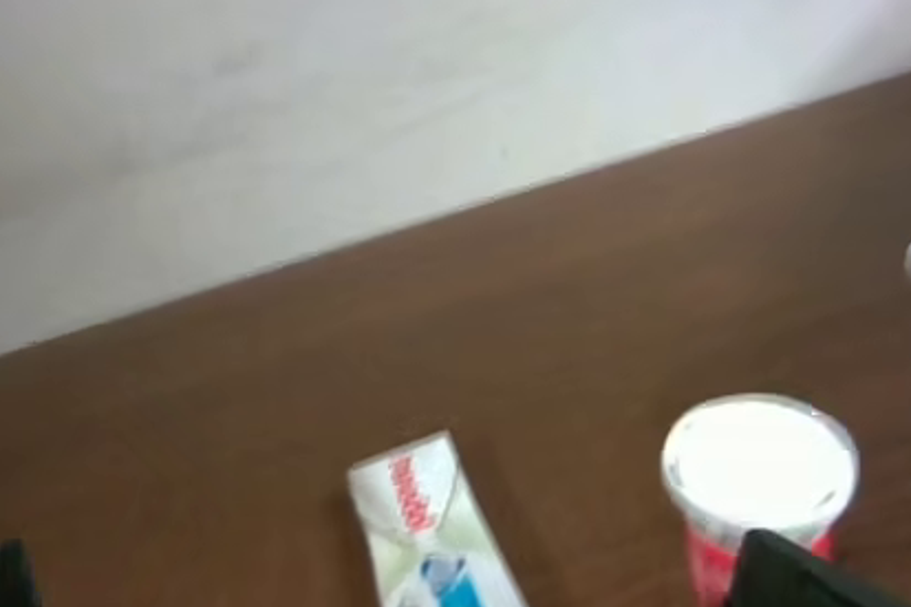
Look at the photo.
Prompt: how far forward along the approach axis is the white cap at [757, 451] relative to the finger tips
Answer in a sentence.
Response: In the pointing direction, the distance still to close between the jaws and the white cap at [757, 451] is 4.9 cm.

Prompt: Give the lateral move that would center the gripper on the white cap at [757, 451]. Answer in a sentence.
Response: To line the gripper up with the white cap at [757, 451], it needs to move 7.6 cm right.

